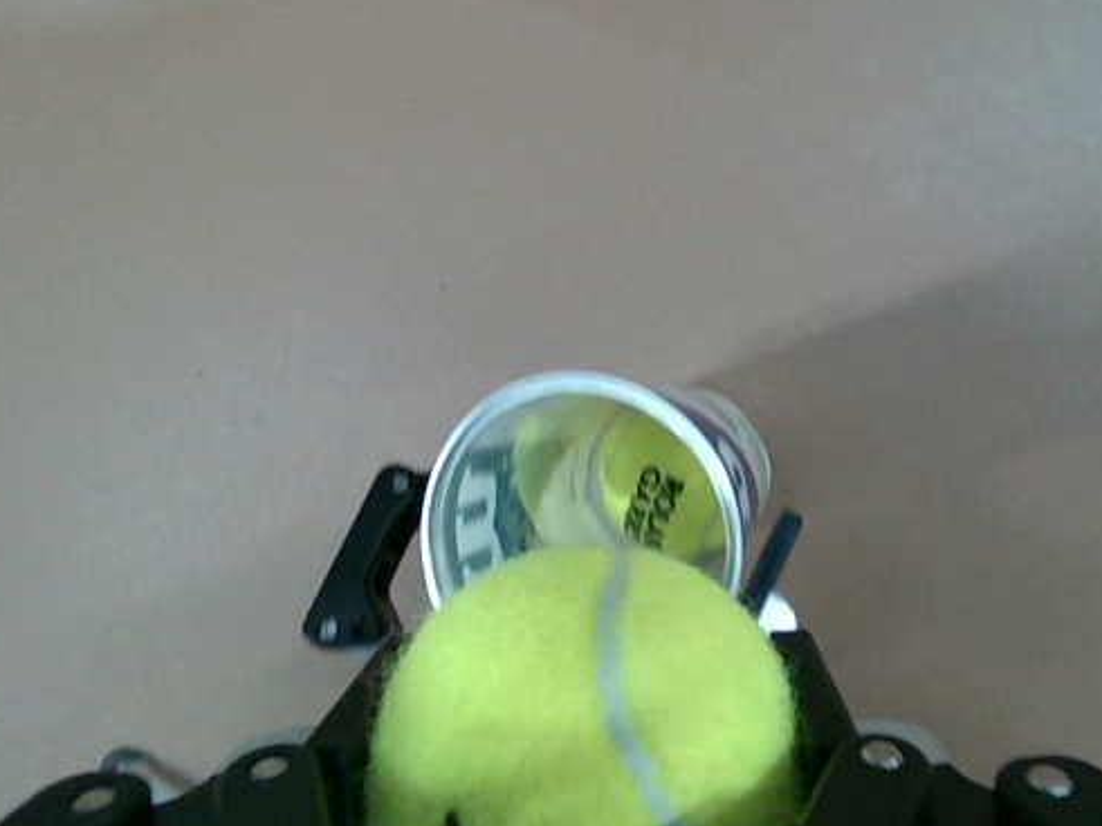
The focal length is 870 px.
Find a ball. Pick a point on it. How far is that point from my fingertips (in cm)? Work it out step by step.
Where the fingertips would meet: at (599, 665), depth ≈ 16.4 cm
Ball: at (589, 717), depth ≈ 11.9 cm
Ahead = object depth - fingertip depth = 11.9 - 16.4 = -4.5 cm
Right of the fingertips ≈ 0.2 cm
Down from the fingertips ≈ -0.9 cm
Distance = √(ahead² + right² + down²) = √((-4.5)² + 0.2² + (-0.9)²) = 4.6 cm
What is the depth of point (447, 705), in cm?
12.1
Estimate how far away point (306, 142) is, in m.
0.419
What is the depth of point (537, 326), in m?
0.405
